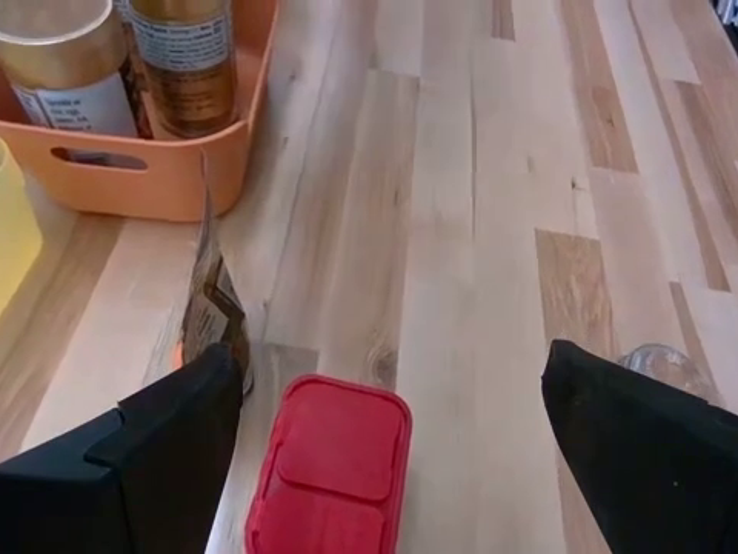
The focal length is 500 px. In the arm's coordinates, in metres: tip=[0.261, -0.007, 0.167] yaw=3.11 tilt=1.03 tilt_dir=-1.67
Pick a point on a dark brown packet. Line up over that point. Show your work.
Dark brown packet: pixel (212, 323)
Where the gripper would land: (353, 475)
Offset right in the picture ≈ -0.059 m
Offset up in the picture ≈ 0.068 m
Picture right, in the arm's axes = (cos(yaw), sin(yaw)) = (cos(3.11), sin(3.11)) = (-1.000, 0.032)
Picture up, in the arm's axes = (-sin(yaw), cos(yaw)) = (-0.032, -1.000)
Move = offset right × picture right + offset up × picture up = -0.059 × (-1.000, 0.032) + 0.068 × (-0.032, -1.000) = (0.057, -0.070) m
Goal = tip + move = (0.261, -0.007) + (0.057, -0.070) = (0.318, -0.077) m
Distance to move = √(0.057² + (-0.070)²) = 0.090 m
Lined up to begin with (within 0.02 m)? 0.090 ≥ 0.02, so no
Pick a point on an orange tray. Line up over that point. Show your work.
Orange tray: pixel (159, 193)
Where the gripper would land: (353, 475)
Offset right in the picture ≈ -0.105 m
Offset up in the picture ≈ 0.160 m
Picture right, in the arm's axes = (cos(yaw), sin(yaw)) = (cos(3.11), sin(3.11)) = (-1.000, 0.032)
Picture up, in the arm's axes = (-sin(yaw), cos(yaw)) = (-0.032, -1.000)
Move = offset right × picture right + offset up × picture up = -0.105 × (-1.000, 0.032) + 0.160 × (-0.032, -1.000) = (0.100, -0.163) m
Goal = tip + move = (0.261, -0.007) + (0.100, -0.163) = (0.361, -0.170) m
Distance to move = √(0.100² + (-0.163)²) = 0.191 m
Lined up to begin with (within 0.02 m)? 0.191 ≥ 0.02, so no
